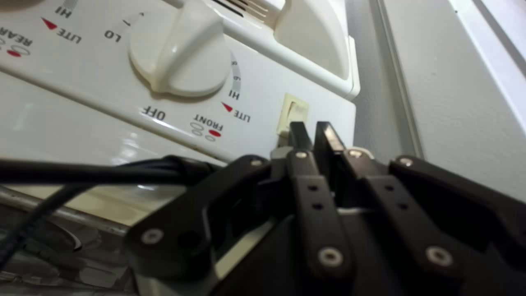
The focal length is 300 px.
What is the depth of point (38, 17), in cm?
13.9
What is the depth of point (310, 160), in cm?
12.2
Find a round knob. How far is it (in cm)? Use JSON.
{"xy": [179, 52], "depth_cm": 14.7}
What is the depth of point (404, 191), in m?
0.095
